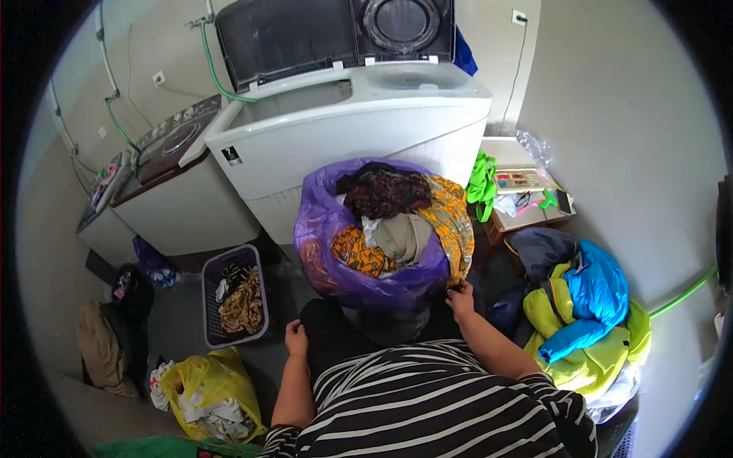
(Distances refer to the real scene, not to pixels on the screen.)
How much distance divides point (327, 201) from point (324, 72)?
25.52 inches

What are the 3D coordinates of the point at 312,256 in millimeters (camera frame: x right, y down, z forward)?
(-180, 64, 650)

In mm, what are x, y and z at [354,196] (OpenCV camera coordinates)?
(-58, -100, 615)

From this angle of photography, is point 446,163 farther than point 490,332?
Yes

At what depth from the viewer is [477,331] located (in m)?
0.47

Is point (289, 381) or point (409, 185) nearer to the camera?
point (289, 381)

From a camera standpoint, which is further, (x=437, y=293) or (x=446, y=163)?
(x=446, y=163)

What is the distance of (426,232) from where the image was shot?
1.827ft

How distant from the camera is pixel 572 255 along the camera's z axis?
81.5 centimetres

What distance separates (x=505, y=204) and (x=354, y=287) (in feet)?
2.54

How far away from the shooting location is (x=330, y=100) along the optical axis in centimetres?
106.6

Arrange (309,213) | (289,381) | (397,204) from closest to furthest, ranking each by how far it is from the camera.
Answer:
(289,381)
(397,204)
(309,213)

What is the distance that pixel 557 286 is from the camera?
644 mm

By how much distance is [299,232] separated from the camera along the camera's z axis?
681 millimetres

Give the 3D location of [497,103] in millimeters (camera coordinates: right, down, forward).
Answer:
(742, -803, 1140)

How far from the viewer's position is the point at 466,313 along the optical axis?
1.719ft

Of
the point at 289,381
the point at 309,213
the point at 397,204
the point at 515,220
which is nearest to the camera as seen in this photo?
the point at 289,381

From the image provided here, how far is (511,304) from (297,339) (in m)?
0.82

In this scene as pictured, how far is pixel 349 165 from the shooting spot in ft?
2.20

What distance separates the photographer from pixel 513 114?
1.24 metres

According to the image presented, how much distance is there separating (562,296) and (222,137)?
4.136 feet

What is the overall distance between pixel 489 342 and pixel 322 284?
47.6cm

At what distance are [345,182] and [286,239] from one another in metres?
0.54
